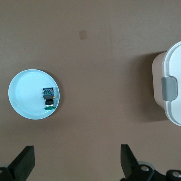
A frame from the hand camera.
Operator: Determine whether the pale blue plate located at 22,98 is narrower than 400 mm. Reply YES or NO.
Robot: YES
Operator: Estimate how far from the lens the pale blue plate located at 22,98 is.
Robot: 0.54 m
